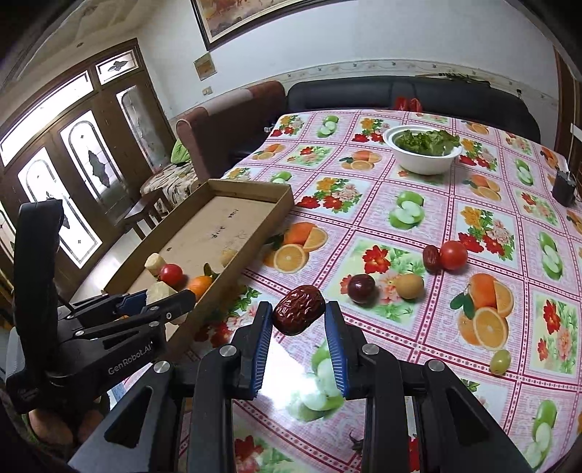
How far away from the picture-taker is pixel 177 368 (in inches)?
2.61

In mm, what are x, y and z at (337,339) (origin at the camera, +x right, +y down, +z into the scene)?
(17, 37, 86)

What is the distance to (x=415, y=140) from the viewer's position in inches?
13.10

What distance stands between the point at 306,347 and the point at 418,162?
12.40 inches

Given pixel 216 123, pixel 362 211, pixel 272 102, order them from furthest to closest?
pixel 272 102 > pixel 216 123 > pixel 362 211

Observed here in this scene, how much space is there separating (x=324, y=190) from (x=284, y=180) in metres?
0.094

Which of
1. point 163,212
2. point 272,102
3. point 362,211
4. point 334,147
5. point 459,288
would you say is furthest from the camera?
point 163,212

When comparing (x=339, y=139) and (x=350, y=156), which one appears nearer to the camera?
(x=350, y=156)

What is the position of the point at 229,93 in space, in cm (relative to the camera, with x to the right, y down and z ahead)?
(-48.9, -113.6, 128.1)

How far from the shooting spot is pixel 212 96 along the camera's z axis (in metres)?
1.995

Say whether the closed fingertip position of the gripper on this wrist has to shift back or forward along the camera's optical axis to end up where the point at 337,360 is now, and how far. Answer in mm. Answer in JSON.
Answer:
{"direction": "back", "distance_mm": 51}

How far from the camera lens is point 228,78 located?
1730 mm

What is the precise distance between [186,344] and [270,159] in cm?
43.0

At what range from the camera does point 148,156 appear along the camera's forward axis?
8.191 feet

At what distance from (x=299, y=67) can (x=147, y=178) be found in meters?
2.515

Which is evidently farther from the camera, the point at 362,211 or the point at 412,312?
the point at 362,211

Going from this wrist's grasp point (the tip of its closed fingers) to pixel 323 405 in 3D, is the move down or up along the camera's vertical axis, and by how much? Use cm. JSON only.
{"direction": "down", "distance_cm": 9.1}

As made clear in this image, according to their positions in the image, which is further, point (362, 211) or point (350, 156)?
point (350, 156)

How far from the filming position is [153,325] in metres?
0.105

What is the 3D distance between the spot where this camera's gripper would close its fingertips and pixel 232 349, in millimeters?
59

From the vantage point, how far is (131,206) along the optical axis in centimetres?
247.1

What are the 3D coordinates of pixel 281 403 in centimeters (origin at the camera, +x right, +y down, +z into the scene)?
(-1.3, 13.1, 15.9)

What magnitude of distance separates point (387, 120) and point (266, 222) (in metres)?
0.404

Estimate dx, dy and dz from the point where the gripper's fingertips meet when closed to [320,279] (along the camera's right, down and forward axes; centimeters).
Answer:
(2.5, -0.4, 11.6)

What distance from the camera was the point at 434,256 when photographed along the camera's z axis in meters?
0.206

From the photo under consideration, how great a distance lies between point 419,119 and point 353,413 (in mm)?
568

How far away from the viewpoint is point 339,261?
25.5 cm
